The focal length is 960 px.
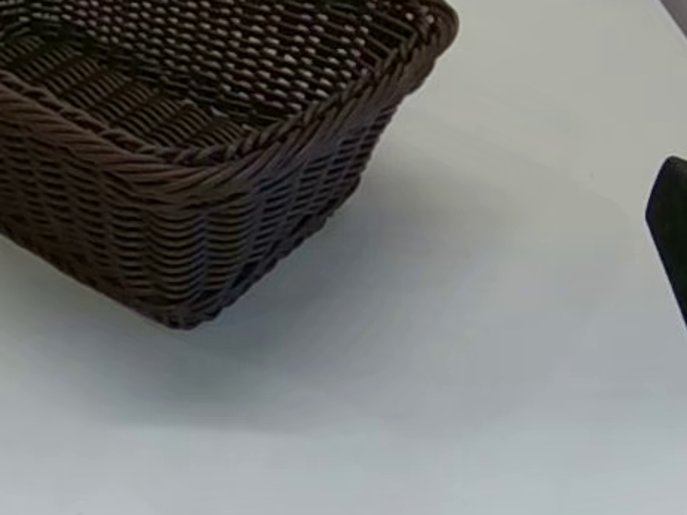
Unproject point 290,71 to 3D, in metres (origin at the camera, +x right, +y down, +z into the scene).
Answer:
(-0.028, -0.092, 0.474)

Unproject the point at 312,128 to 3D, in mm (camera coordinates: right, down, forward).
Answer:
(-12, -46, 344)

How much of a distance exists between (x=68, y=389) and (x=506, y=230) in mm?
218

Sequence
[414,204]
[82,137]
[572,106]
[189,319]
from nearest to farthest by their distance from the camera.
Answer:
[82,137]
[189,319]
[414,204]
[572,106]

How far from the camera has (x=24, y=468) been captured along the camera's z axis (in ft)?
1.08

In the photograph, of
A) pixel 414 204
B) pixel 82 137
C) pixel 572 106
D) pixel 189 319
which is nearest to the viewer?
pixel 82 137

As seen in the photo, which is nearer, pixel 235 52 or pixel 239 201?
pixel 239 201

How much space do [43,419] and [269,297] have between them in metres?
0.11

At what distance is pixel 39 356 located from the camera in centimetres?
37.0

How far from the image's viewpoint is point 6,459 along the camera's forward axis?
331mm

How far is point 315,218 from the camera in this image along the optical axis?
16.75 inches

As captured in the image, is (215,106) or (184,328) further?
(215,106)

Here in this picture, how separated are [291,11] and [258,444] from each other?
0.719 ft

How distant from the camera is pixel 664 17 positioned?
658 millimetres

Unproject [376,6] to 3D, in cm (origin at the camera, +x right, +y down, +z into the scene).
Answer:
(1.3, -11.4, 44.0)

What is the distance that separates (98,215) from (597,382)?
0.20 meters

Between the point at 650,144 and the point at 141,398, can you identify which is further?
the point at 650,144

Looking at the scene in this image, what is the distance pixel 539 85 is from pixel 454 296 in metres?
0.20

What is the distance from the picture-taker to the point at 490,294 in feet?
1.40

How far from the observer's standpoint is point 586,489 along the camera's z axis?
35.3cm

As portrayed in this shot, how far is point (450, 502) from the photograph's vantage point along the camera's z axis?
1.119 ft

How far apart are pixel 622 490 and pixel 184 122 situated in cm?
27.1

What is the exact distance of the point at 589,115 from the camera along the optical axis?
553 mm
